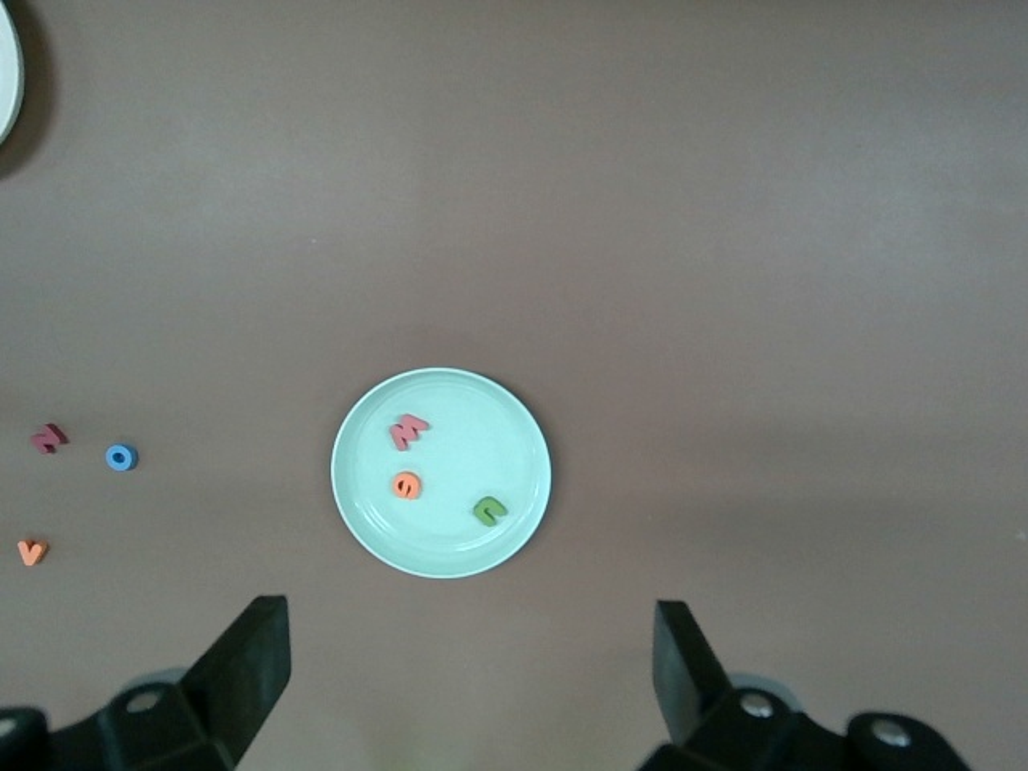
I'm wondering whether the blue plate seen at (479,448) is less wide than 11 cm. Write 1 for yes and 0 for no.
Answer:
0
